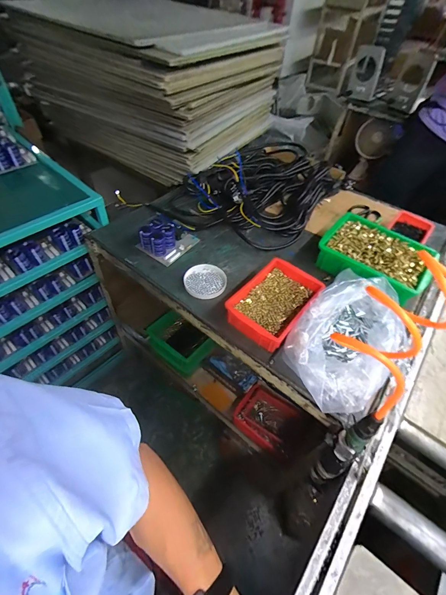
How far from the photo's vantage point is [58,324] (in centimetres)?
91.7

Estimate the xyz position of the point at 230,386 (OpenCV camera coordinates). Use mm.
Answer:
(25, 288, 923)

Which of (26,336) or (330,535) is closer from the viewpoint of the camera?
(330,535)

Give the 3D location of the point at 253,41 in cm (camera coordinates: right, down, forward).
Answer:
(9.6, -80.1, 89.0)

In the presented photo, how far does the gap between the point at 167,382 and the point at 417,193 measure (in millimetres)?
1416

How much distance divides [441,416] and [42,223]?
93.1 centimetres

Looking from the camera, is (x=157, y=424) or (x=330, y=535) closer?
(x=330, y=535)

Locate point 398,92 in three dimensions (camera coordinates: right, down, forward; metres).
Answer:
(1.064, -1.240, 1.719)

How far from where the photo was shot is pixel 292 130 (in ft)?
7.259

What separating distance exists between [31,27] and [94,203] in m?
0.507

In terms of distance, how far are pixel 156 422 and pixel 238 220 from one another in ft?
3.046

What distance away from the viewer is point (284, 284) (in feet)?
2.188

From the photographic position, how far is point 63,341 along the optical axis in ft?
3.264

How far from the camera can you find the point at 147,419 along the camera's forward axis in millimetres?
1238

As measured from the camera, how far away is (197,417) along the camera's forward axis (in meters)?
1.232

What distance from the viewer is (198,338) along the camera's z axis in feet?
3.195

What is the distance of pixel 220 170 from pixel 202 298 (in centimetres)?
53.0

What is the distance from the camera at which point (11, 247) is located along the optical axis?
2.260 feet

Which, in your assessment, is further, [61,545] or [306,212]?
[306,212]

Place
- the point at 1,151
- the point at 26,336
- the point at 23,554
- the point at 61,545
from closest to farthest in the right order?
the point at 23,554 < the point at 61,545 < the point at 1,151 < the point at 26,336

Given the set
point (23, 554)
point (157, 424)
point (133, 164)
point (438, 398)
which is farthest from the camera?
point (157, 424)

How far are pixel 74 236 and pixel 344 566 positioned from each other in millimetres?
874

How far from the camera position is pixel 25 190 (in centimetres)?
80.8
